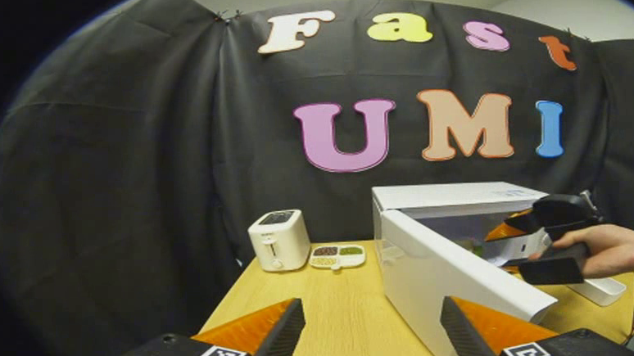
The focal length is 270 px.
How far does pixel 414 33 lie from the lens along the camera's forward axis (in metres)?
0.717

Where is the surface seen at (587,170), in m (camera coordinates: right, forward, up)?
(0.977, 0.574, 0.076)

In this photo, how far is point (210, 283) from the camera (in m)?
0.780

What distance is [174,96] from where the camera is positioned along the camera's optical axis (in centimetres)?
67.9

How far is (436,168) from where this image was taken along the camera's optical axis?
76.5cm

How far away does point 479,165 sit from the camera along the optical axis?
0.745 meters

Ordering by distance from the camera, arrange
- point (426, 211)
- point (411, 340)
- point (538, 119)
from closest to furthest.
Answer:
point (411, 340), point (426, 211), point (538, 119)

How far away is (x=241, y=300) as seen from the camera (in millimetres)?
545

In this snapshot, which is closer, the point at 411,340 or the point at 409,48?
the point at 411,340

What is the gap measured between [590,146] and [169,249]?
1.501 meters

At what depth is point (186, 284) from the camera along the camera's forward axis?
68.2 cm

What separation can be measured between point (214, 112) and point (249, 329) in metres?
0.872

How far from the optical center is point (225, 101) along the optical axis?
825 mm

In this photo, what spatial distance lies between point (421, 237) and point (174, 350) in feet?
1.017

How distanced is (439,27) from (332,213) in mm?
830

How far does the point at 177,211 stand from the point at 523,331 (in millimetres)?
818

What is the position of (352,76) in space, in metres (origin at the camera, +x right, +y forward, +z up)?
(0.097, 0.767, 0.367)

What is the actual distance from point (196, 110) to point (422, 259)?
2.648 ft

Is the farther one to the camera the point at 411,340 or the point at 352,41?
the point at 352,41

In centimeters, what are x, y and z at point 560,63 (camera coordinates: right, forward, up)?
(90.0, 59.1, 57.8)

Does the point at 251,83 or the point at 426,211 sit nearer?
the point at 426,211

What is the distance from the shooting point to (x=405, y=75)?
2.444 ft

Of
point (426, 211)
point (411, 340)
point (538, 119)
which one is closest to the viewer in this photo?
point (411, 340)
